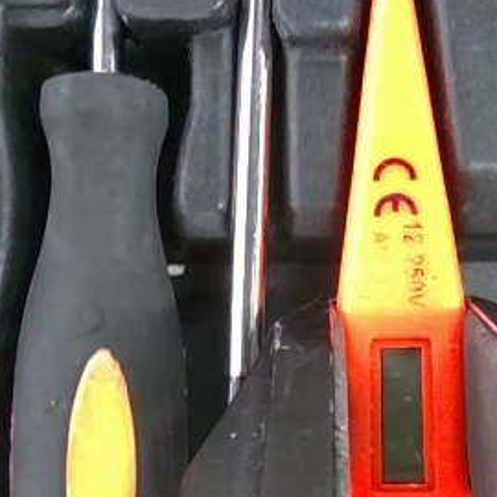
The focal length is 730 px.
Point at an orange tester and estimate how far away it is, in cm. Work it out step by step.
Pixel: (400, 321)
Endpoints: (336, 291), (462, 286)
Size in the image = √((462 − 336)² + (291 − 286)²) = 126 px
Physical size ≈ 1.6 cm
Distance = focal length × physical size ÷ size in the image = 730 × 1.6 ÷ 126 = 9.3 cm
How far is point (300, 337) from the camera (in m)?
0.09
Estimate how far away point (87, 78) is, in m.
0.10
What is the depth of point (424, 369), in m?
0.09
